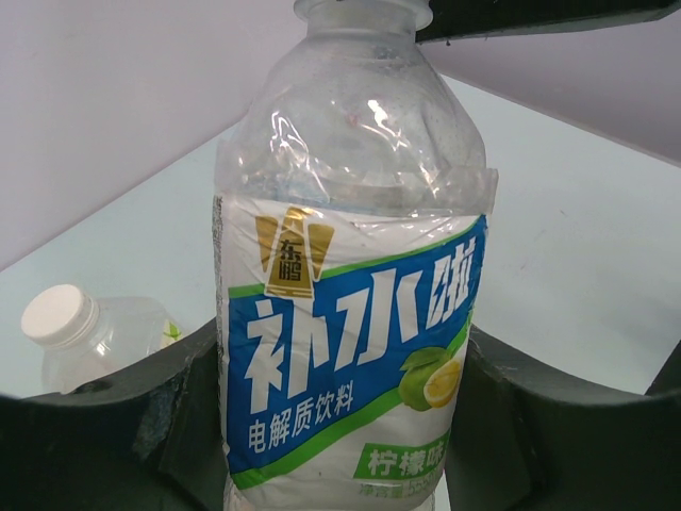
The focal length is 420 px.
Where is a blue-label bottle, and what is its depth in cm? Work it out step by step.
Location: (351, 319)
Edge pixels: (216, 255), (483, 255)
Apparent size = 483 - 216 = 267 px
Real size: about 5.7 cm
Distance = focal length * real size / apparent size = 420 * 5.7 / 267 = 9.0 cm
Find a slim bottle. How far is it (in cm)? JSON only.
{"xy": [105, 335], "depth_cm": 27.5}
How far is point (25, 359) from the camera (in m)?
0.50
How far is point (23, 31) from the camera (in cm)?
48.1
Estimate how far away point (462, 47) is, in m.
0.76
